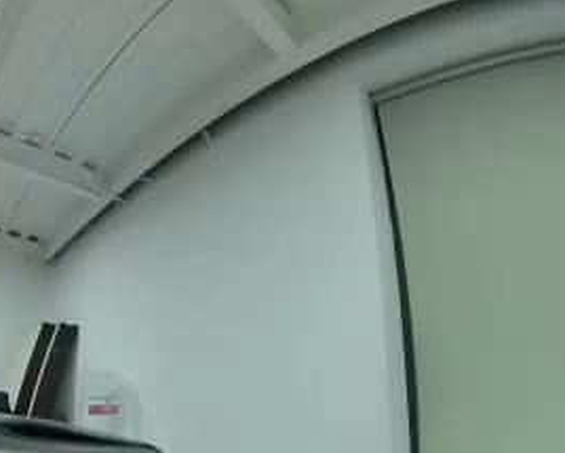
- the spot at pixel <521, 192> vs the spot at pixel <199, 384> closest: the spot at pixel <521, 192>
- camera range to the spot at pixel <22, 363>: 84.3 inches
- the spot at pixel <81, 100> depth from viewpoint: 73.2 inches
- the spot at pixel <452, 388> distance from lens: 33.7 inches
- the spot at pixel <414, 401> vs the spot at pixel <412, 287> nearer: the spot at pixel <414, 401>
